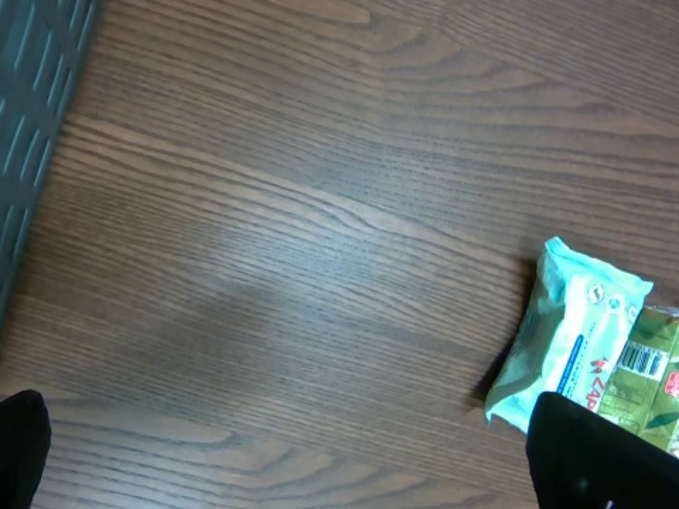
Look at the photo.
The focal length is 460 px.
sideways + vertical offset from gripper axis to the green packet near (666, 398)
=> Go 24.8 cm to the right and 13.8 cm down.
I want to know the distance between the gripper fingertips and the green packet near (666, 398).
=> Looks like 32.2 cm.
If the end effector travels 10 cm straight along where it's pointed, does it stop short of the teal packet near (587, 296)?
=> Yep
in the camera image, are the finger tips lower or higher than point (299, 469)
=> The finger tips are higher in the camera image.
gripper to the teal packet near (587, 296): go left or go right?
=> Easy: right.
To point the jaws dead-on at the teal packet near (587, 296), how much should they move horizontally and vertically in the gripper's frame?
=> In the gripper frame, pointing the fingers straight at the teal packet near (587, 296) calls for a shift of 19.0 cm to the right and 7.4 cm down.
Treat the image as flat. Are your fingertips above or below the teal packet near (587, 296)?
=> The fingertips appear below the teal packet near (587, 296) in the image.
